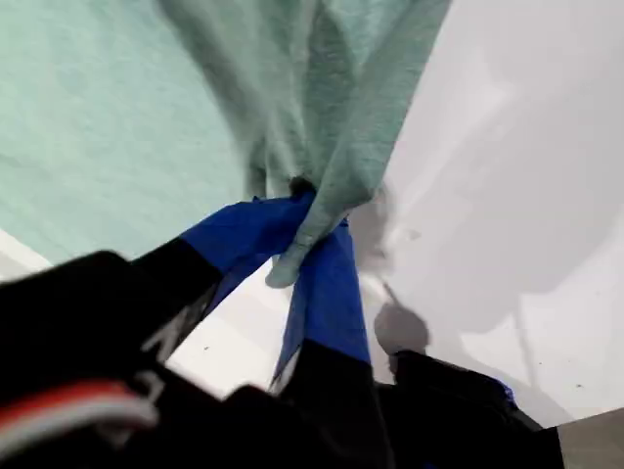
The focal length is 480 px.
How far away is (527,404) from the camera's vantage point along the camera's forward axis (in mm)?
296

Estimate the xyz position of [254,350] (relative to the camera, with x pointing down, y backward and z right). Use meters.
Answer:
(0.082, -0.342, -0.041)

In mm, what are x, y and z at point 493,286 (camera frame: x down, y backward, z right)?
(26, -243, 91)

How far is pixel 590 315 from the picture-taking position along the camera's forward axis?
0.785 ft

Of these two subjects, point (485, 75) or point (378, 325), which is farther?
point (378, 325)

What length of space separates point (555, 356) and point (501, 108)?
15.4 centimetres

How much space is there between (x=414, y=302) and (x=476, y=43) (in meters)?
0.139

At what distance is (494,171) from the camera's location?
7.91 inches

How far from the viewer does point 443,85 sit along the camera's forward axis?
0.596 ft

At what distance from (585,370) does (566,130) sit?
0.492ft

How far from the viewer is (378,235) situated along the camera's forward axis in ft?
0.779

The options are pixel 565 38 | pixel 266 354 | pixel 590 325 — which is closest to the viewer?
pixel 565 38

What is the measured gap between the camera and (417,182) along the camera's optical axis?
0.698ft

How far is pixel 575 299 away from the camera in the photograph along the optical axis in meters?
0.235

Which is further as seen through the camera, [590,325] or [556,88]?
[590,325]

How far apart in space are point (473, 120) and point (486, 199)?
3.9cm

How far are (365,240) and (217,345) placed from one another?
164 mm

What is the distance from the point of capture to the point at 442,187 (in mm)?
212

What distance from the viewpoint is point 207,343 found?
35.1 cm

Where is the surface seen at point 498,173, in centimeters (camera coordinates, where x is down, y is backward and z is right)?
(-2.5, -20.1, 7.8)

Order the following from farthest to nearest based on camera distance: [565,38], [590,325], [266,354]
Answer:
1. [266,354]
2. [590,325]
3. [565,38]

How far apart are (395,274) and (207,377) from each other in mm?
204
